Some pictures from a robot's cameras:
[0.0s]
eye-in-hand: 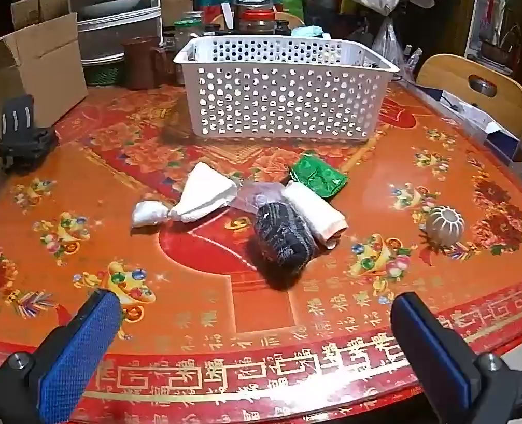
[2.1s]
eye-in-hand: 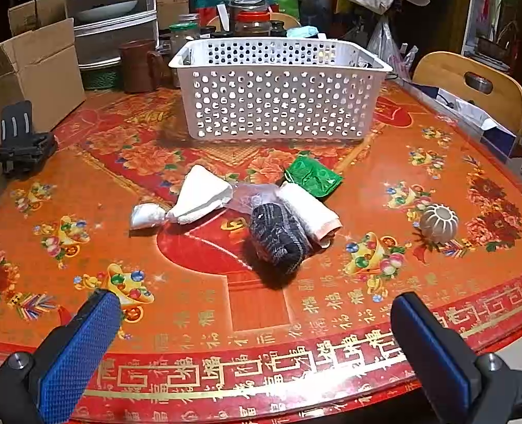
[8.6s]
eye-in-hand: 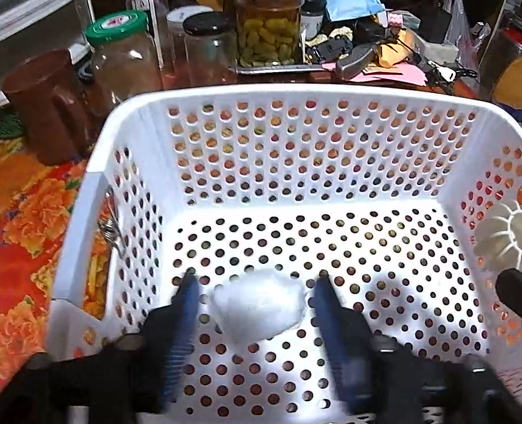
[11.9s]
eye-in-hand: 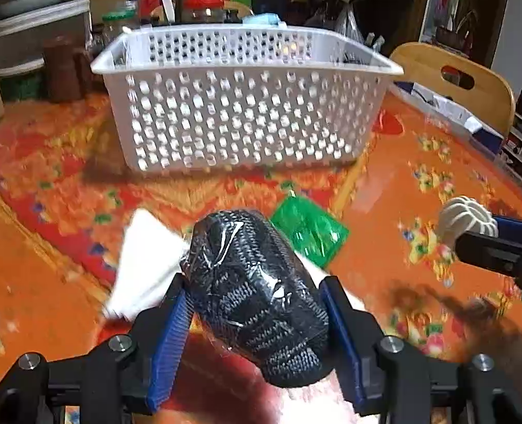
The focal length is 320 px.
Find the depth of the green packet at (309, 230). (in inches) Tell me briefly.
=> Maybe 10.2 in.
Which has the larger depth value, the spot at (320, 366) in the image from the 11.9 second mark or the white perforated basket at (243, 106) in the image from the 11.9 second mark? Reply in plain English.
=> Probably the white perforated basket at (243, 106) in the image from the 11.9 second mark.
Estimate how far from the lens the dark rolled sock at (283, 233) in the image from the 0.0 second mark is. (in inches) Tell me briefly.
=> 10.1 in, roughly.
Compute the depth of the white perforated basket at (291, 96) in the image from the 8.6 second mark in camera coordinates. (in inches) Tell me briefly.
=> Roughly 7.8 in from the viewpoint.
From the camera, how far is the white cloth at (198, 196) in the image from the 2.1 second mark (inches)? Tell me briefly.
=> Maybe 12.8 in.
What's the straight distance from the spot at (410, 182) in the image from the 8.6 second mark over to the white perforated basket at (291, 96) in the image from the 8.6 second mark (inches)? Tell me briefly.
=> ~5.7 in
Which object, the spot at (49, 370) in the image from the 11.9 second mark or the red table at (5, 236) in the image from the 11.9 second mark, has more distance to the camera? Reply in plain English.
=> Probably the red table at (5, 236) in the image from the 11.9 second mark.
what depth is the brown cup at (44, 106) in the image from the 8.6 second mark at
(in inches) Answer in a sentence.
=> It's roughly 10.0 in from the lens.
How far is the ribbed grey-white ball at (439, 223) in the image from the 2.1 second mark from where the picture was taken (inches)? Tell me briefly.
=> 11.3 in.
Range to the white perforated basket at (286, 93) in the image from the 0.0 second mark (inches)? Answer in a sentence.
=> I'd say 15.2 in.
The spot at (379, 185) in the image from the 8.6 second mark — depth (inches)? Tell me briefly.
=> Approximately 10.6 in.
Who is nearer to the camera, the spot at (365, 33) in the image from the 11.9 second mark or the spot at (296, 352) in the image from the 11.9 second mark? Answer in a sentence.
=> The spot at (296, 352) in the image from the 11.9 second mark is nearer.
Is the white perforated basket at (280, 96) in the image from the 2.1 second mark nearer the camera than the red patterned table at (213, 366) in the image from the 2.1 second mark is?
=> No.
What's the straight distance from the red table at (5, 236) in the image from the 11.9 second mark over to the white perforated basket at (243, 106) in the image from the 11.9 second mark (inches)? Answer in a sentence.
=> My estimate is 10.3 in.
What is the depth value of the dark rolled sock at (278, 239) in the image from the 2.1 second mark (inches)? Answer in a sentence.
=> I'd estimate 10.2 in.
